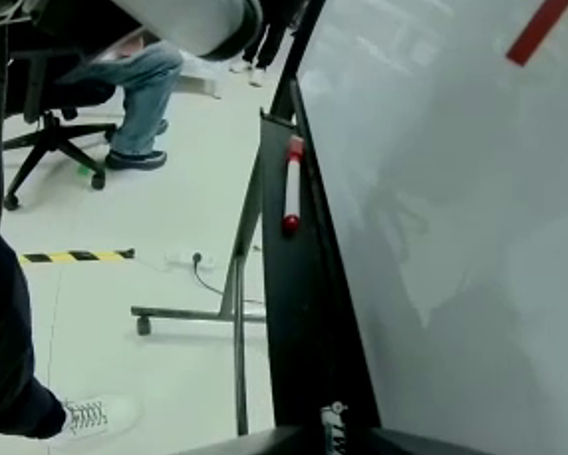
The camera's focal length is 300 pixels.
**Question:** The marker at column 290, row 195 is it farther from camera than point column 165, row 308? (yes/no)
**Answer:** no

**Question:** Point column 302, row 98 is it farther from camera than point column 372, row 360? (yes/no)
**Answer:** yes

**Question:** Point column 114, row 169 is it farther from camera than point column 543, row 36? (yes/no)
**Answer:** yes

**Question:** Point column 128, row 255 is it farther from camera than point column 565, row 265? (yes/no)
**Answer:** yes

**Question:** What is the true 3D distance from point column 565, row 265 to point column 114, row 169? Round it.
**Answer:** 1.60 m

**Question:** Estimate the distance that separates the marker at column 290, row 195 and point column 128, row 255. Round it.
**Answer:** 1.00 m

